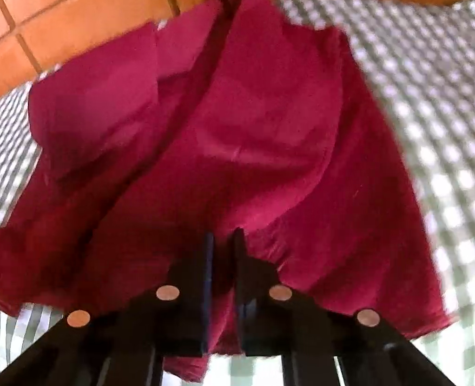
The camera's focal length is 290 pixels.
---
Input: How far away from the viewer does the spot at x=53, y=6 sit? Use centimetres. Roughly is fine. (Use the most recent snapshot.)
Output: Approx. 42 cm
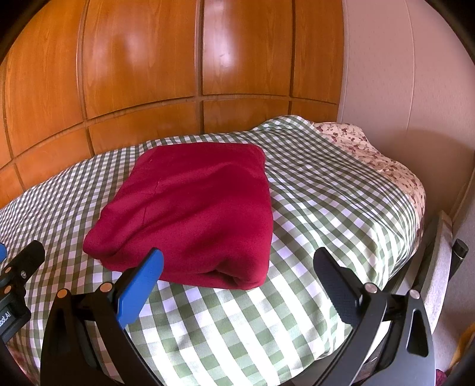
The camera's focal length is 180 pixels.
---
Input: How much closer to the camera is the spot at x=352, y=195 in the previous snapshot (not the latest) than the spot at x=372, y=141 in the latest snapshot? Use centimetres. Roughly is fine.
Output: 48 cm
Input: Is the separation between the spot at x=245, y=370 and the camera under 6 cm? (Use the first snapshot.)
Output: No
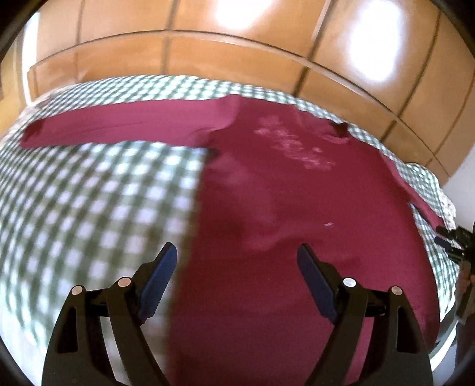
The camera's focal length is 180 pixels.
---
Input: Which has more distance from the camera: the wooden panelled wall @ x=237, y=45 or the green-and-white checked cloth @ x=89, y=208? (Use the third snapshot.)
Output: The wooden panelled wall
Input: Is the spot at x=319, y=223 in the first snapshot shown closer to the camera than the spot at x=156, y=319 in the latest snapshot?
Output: No
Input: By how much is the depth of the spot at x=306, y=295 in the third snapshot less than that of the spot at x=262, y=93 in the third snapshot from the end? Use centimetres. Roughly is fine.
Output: 12 cm
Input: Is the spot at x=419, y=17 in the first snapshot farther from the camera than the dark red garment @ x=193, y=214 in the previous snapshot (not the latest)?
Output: Yes
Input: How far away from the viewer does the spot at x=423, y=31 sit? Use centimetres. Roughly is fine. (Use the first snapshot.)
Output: Approx. 31 cm
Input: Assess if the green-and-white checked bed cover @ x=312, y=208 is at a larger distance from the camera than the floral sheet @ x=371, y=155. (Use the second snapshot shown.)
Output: No
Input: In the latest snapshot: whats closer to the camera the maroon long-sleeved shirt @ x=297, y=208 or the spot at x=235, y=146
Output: The maroon long-sleeved shirt @ x=297, y=208
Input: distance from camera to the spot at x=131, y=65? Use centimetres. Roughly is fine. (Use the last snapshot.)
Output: Approx. 37 cm
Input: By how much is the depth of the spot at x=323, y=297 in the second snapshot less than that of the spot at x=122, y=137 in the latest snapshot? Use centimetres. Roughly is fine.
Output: 5 cm
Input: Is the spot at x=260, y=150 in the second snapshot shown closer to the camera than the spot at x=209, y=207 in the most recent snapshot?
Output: No
